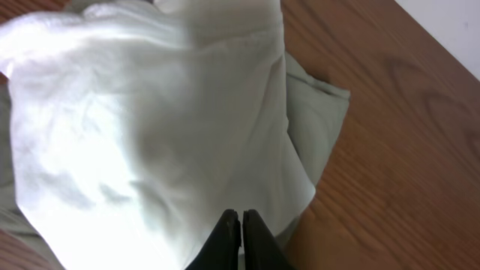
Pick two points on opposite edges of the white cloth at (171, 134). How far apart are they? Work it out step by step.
Real span: about 30.1 cm
Endpoints: (10, 139), (339, 129)
Apparent span = sqrt((339 - 10)^2 + (139 - 129)^2) = 329 px
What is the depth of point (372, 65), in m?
0.352
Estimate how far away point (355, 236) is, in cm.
31.7
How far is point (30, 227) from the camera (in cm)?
20.6
